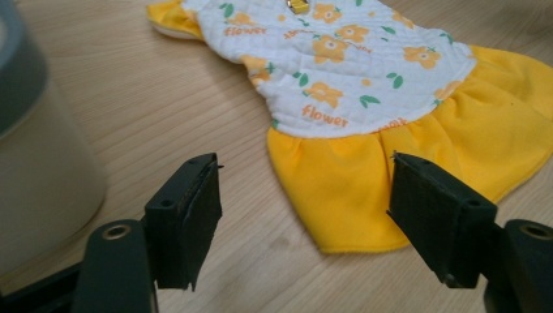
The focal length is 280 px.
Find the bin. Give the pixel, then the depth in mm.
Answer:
(33,150), 100 mm

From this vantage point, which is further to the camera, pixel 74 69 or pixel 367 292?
pixel 74 69

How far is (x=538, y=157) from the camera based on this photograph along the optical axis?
7.48 inches

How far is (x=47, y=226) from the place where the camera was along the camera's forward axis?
0.404 feet

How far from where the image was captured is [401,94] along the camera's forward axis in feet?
0.691

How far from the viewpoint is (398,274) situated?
0.464 ft

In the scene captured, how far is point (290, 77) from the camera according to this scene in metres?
0.212

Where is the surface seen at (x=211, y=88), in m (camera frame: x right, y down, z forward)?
(-0.049, -0.052, 0.214)

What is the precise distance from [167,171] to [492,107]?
0.230m

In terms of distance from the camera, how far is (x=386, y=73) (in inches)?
8.67

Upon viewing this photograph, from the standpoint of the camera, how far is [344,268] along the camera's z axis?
0.465 feet

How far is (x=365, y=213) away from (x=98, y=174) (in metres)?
0.146

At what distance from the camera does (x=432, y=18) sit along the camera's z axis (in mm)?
302

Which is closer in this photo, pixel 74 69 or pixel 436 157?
pixel 436 157

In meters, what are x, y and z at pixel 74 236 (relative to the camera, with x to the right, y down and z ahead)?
(-0.102, 0.040, 0.142)

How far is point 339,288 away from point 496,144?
0.149m

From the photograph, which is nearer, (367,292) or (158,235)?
(158,235)

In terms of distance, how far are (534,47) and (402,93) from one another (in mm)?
184
